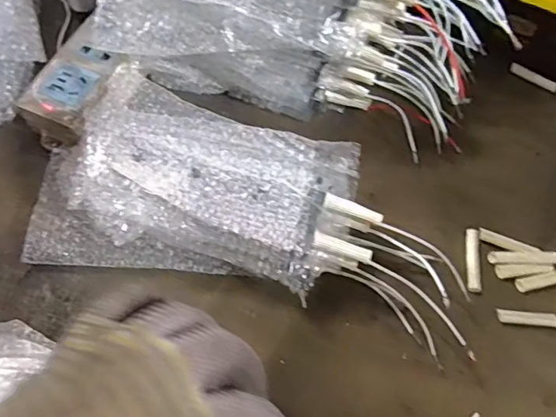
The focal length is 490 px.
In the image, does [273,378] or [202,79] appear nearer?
[273,378]

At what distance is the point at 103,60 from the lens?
0.362 m

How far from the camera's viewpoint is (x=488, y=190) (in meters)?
0.366

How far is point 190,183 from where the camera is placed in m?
0.279

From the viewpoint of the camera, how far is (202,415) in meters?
0.164

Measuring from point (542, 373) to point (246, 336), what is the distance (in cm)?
18.6

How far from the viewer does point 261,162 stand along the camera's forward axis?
29.6 cm

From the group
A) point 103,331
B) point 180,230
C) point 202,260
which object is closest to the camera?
point 103,331

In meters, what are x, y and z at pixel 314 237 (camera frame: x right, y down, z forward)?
(0.021, 0.017, 0.283)

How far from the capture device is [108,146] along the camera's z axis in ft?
0.953

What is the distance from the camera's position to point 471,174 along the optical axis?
37.3cm

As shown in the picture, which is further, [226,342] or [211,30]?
[211,30]

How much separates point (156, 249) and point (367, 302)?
14.4cm

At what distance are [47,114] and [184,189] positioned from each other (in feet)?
0.437

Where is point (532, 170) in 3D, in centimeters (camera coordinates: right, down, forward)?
(19.4, -2.8, 37.7)

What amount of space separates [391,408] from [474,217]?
150mm

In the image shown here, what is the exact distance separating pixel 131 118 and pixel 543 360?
0.982 feet

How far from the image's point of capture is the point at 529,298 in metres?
0.326

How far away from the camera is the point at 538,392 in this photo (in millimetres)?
298

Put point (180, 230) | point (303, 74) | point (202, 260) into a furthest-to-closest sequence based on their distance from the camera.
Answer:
point (303, 74)
point (202, 260)
point (180, 230)

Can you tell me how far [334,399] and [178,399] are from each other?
150mm

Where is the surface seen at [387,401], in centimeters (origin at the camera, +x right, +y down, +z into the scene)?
(6.5, 11.6, 28.9)

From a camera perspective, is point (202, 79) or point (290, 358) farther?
point (202, 79)
